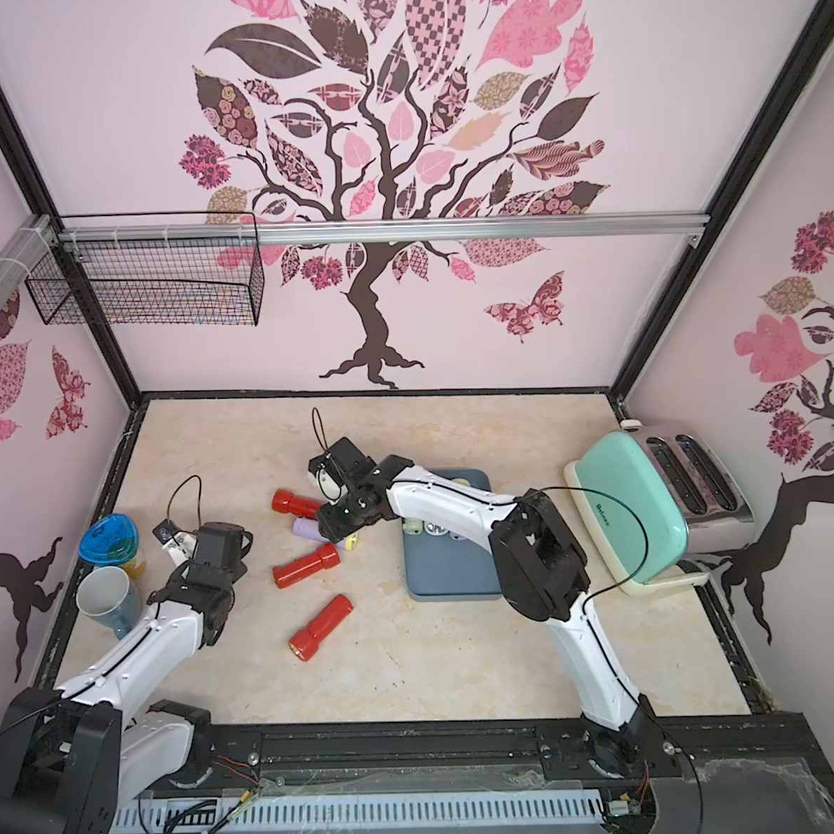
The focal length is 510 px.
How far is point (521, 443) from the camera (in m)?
1.154
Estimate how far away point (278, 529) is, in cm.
100.3
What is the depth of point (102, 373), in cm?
115.9
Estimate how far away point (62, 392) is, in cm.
98.8
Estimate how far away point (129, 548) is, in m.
0.868
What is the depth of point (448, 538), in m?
0.970
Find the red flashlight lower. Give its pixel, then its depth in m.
(303, 647), 0.822 m
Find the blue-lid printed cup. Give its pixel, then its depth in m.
(111, 539), 0.879 m
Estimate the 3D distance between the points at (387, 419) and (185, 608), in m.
0.701
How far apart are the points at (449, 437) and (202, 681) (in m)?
0.692
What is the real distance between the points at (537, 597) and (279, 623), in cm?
48.6
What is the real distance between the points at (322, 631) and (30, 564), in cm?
52.2
